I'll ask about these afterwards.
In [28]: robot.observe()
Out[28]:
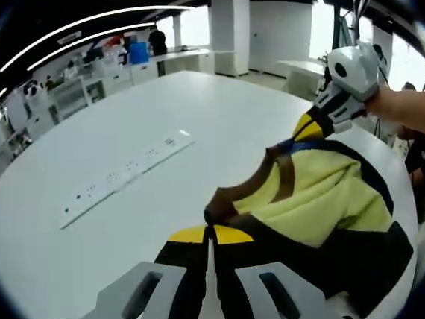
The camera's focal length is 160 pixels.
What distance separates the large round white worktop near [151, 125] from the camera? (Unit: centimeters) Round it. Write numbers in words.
thirty-four centimetres

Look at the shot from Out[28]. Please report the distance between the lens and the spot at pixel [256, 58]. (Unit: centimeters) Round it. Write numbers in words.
three hundred eighty-seven centimetres

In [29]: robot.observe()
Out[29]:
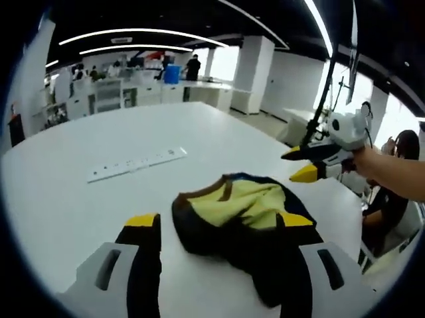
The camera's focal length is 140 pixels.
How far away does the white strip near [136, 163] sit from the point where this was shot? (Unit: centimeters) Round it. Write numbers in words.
thirty-two centimetres

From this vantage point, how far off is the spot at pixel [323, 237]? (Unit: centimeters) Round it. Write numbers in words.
twenty-two centimetres

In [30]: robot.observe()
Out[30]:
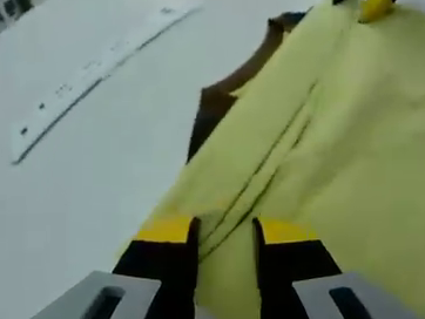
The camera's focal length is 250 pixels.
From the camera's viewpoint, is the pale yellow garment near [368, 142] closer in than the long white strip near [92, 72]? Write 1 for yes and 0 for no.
1

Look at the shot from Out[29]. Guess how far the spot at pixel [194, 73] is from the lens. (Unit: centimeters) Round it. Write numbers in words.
three hundred seventy-six centimetres

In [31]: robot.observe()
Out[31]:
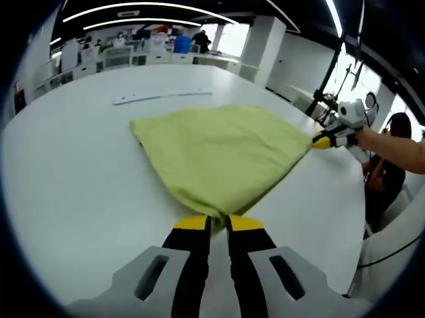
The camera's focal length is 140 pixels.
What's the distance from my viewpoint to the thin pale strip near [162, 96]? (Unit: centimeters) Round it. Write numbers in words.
thirty-four centimetres

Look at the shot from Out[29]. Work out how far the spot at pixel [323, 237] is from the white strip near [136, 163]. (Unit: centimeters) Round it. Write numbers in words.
fifty centimetres

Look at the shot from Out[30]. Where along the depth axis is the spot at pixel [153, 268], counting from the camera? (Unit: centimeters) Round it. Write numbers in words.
eight centimetres

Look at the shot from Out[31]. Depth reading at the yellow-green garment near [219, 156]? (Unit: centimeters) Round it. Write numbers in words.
twenty centimetres

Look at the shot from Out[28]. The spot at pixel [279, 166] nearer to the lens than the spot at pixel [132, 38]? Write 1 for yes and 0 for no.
1

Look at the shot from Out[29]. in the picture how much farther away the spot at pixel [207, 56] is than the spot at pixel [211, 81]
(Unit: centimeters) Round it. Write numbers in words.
one hundred twenty centimetres

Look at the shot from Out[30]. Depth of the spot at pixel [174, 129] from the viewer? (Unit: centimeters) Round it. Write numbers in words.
eighteen centimetres

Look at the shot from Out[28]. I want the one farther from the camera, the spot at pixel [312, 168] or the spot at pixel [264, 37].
the spot at pixel [264, 37]

